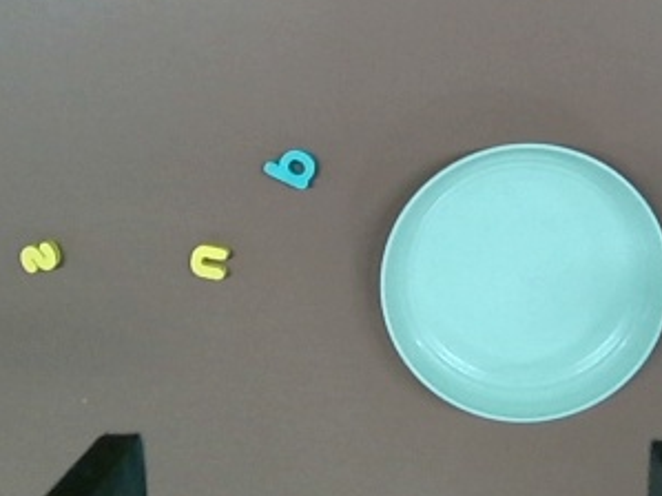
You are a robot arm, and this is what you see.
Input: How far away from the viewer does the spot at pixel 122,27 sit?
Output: 59.1 cm
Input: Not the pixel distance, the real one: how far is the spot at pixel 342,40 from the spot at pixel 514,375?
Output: 26.5 cm
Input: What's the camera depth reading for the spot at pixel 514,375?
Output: 61.4 cm
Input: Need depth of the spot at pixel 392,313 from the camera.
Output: 59.9 cm
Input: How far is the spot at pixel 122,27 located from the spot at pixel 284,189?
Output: 15.4 cm
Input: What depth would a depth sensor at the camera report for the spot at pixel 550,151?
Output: 55.1 cm
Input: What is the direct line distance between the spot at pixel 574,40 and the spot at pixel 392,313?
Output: 22.3 cm
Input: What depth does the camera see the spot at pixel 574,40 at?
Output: 54.9 cm
